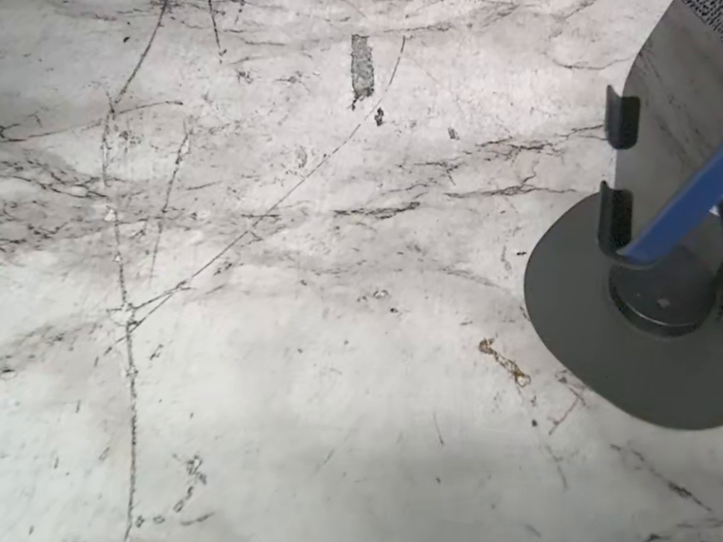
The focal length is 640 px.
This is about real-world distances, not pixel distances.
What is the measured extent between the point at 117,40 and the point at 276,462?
200 millimetres

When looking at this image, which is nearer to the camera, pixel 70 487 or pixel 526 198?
pixel 70 487

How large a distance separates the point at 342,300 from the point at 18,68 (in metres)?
0.181

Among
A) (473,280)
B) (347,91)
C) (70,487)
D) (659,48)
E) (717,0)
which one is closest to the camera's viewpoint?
(717,0)

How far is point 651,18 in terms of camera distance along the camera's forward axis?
277 mm

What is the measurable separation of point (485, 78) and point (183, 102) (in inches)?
4.87

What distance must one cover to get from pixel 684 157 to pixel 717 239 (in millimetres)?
90

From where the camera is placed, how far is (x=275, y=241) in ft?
0.733

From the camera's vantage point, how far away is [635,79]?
6.78 inches

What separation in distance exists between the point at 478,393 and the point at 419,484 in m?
0.030

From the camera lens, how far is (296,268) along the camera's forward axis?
216mm

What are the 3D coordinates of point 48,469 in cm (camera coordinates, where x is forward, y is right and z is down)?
(18.7, -8.2, 4.9)

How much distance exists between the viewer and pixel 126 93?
27.3cm

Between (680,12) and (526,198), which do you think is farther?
(526,198)

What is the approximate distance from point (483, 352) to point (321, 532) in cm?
6.6

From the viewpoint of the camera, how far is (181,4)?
12.08 inches

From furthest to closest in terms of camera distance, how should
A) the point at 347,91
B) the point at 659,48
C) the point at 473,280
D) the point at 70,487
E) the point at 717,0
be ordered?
the point at 347,91 > the point at 473,280 > the point at 70,487 > the point at 659,48 > the point at 717,0

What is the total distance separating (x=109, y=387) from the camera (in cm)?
19.9

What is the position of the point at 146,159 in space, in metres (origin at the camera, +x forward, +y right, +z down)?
(0.251, -0.078, -0.040)

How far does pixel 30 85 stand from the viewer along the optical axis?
280 mm

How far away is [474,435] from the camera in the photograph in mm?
179

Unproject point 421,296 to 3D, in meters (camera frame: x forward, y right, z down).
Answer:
(0.206, 0.021, 0.007)

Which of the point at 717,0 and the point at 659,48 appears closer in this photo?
the point at 717,0
